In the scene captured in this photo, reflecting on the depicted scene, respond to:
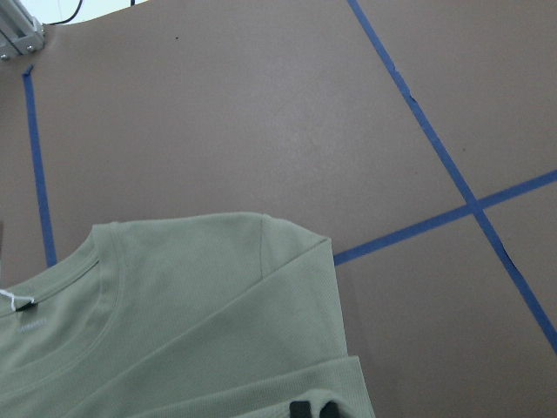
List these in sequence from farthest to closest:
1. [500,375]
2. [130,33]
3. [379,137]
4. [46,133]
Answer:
[130,33], [46,133], [379,137], [500,375]

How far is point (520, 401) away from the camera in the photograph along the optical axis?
314 mm

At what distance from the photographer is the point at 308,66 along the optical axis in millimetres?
456

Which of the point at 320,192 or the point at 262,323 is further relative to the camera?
the point at 320,192

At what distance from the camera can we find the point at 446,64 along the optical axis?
1.444 feet

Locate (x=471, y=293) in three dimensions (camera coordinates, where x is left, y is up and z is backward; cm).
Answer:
(-16.6, -7.4, -34.7)

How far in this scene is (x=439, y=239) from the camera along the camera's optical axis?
1.206 ft

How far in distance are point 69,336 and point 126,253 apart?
3.41 inches

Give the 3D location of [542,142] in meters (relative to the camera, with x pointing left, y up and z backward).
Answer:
(-0.259, 0.064, -0.396)

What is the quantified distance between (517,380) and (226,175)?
31.1 centimetres

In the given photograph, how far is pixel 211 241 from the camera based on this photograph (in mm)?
384

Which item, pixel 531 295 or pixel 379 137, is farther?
pixel 379 137

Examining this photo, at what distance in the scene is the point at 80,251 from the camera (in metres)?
0.392

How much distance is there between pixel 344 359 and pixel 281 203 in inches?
6.00

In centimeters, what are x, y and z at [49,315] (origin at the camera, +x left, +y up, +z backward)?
(21.1, -9.9, -36.8)

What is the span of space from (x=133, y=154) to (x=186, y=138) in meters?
0.059

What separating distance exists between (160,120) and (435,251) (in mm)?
314

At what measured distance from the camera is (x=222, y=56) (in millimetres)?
472

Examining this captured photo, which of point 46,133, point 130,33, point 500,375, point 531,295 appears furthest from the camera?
point 130,33

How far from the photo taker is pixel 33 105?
0.466 meters

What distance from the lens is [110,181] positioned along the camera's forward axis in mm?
419

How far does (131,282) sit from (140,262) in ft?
0.065

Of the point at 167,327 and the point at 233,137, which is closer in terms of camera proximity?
the point at 167,327
